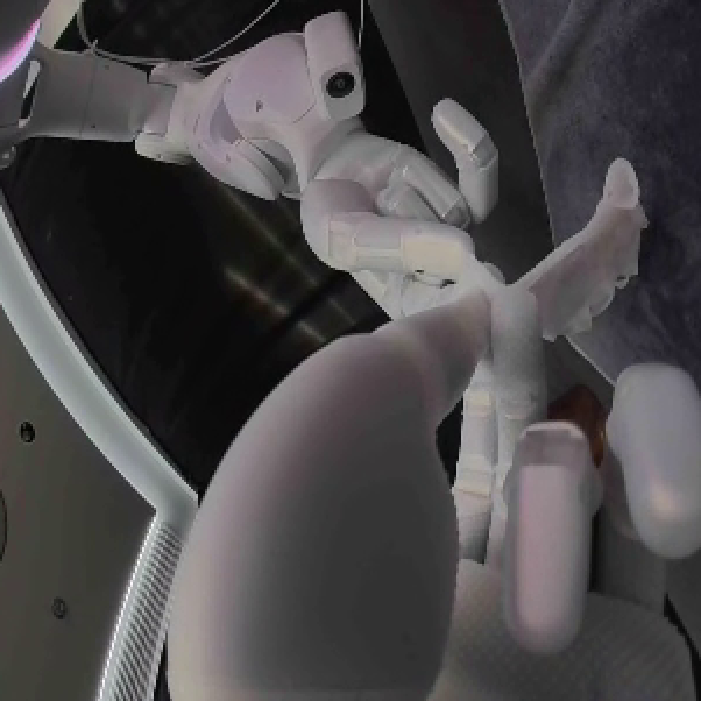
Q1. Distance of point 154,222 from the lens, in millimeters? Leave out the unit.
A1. 988

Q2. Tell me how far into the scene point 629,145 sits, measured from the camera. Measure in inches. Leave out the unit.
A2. 4.4

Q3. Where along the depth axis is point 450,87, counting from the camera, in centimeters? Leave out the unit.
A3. 32.2

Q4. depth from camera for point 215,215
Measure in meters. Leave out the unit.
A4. 0.978

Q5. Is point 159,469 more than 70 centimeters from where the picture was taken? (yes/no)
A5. Yes

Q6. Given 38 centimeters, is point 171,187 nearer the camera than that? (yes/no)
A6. No

